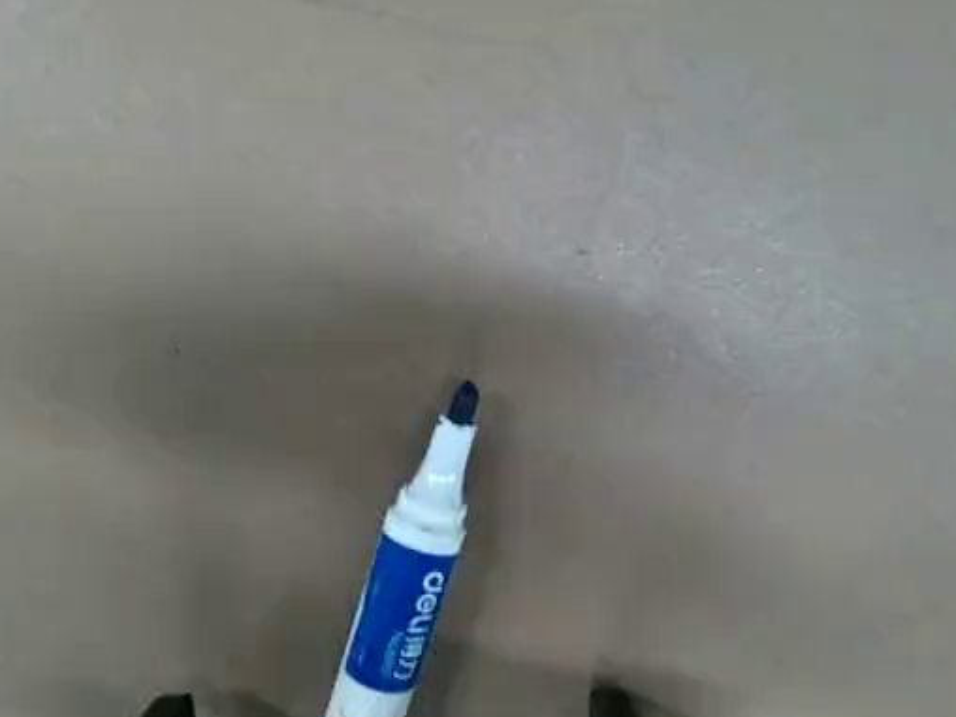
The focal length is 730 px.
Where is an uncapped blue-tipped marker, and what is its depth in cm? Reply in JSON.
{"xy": [401, 595], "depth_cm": 13.2}
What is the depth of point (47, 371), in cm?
14.3
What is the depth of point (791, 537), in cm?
13.3
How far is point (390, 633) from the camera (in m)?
0.133
